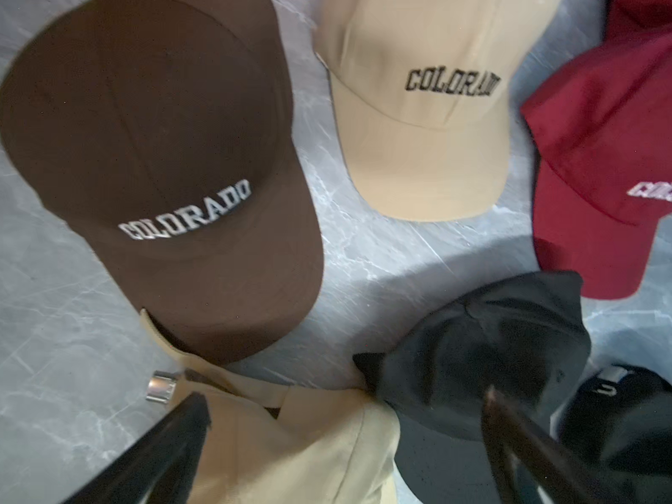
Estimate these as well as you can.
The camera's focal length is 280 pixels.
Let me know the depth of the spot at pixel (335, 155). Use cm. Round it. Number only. 25
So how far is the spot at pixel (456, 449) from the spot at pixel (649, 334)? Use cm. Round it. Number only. 27
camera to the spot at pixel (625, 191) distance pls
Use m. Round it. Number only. 0.24
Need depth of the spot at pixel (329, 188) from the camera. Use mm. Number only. 255
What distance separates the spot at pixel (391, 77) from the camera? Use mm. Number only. 217
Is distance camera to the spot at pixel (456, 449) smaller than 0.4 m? yes
